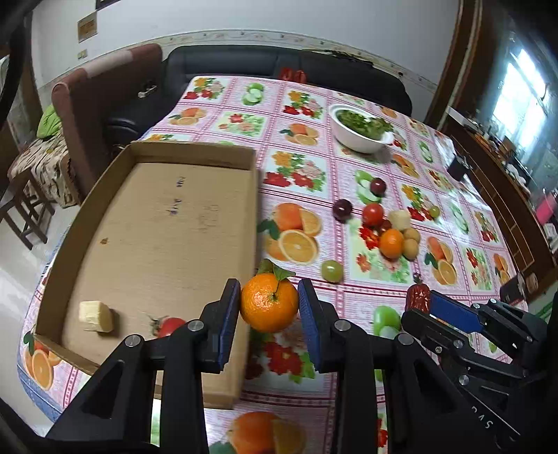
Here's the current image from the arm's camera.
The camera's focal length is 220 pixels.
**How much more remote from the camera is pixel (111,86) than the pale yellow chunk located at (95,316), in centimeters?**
69.3 centimeters.

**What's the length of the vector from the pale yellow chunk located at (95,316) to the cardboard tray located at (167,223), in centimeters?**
13.4 centimeters.

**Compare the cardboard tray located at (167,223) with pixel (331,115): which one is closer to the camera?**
The cardboard tray located at (167,223).

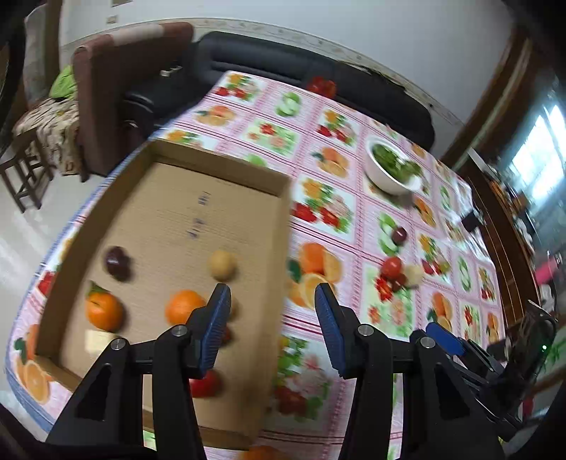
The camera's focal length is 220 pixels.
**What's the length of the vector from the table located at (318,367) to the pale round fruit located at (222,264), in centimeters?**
14.1 centimeters.

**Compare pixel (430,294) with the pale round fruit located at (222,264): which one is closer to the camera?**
The pale round fruit located at (222,264).

